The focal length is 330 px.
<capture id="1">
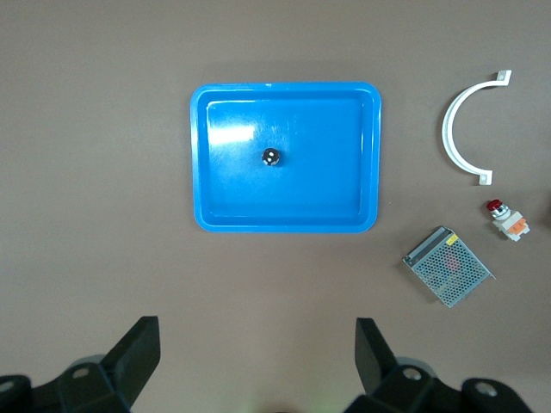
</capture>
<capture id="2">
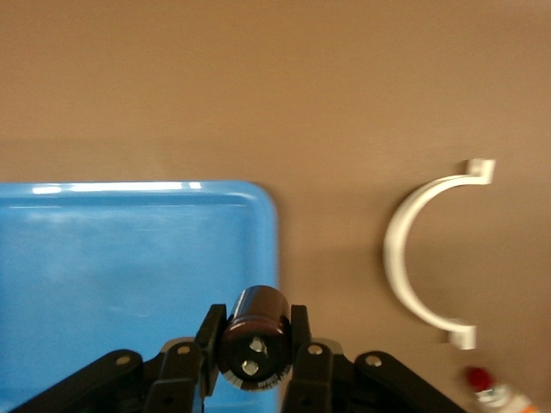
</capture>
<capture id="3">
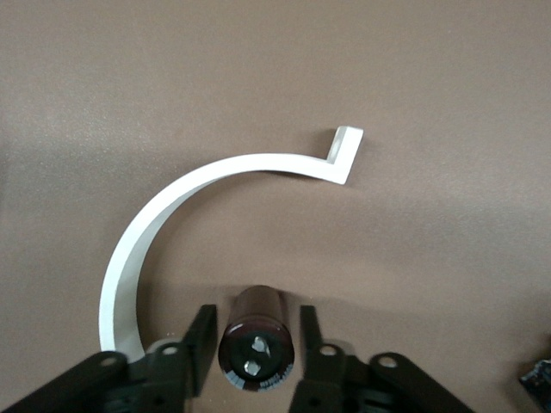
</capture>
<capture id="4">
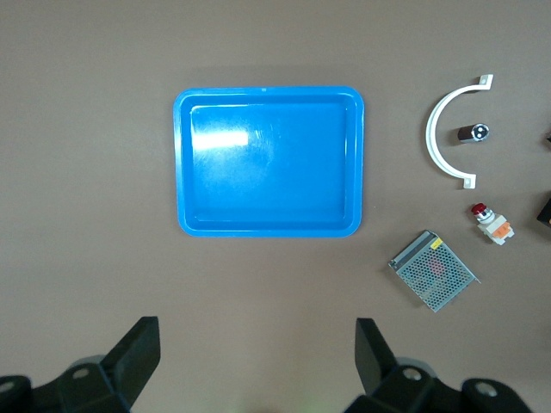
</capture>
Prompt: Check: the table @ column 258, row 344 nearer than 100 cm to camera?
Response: Yes

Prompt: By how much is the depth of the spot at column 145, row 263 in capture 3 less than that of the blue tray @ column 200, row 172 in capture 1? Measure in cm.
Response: 44.2 cm

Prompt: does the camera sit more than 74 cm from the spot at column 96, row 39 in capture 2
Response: No

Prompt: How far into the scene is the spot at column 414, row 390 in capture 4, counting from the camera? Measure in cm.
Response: 9.7 cm

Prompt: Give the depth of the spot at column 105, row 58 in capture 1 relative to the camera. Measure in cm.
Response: 60.5 cm

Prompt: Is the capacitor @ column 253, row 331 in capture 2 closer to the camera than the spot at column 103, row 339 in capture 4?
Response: Yes

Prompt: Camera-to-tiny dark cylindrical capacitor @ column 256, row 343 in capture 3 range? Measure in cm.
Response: 12.6 cm

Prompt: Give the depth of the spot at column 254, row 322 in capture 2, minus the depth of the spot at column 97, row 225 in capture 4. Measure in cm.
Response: -51.8 cm

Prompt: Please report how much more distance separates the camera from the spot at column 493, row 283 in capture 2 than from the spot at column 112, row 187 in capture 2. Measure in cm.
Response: 5.5 cm

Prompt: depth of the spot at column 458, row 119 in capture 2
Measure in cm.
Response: 34.9 cm

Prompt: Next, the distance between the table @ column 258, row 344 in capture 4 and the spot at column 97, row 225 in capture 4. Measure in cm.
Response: 39.7 cm

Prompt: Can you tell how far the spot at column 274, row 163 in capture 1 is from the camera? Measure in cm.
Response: 57.8 cm

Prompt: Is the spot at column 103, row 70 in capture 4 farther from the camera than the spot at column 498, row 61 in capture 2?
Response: Yes

